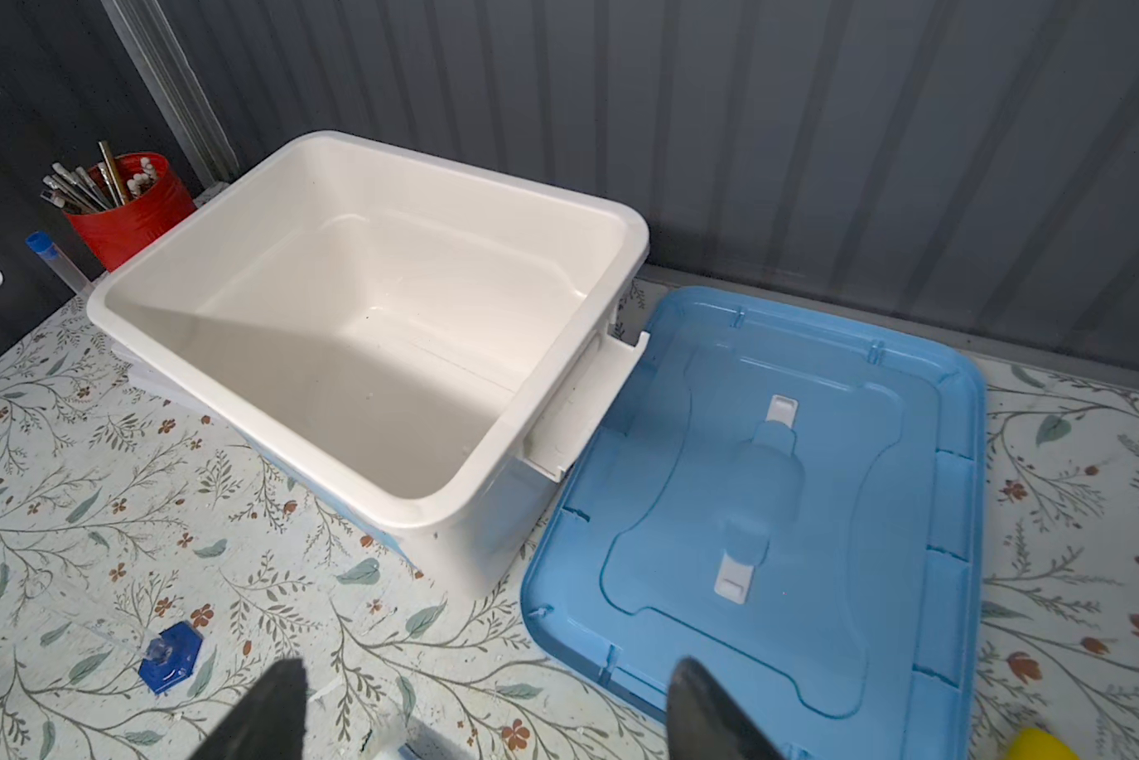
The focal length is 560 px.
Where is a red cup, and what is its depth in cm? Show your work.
Pixel: (131, 225)
Edge pixels: (83, 238), (173, 170)
Size in the image = √((173 - 83)² + (238 - 170)²) = 113 px
Actual size ≈ 10.0 cm
Distance from the camera = focal length · actual size / size in the image = 560 · 10.0 / 113 = 49.6 cm
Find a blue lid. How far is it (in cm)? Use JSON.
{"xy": [760, 536], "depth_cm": 37.7}
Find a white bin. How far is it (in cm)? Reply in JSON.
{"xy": [374, 305], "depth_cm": 58.2}
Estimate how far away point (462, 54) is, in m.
0.54
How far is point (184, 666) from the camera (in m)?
0.39
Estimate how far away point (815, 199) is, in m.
0.47
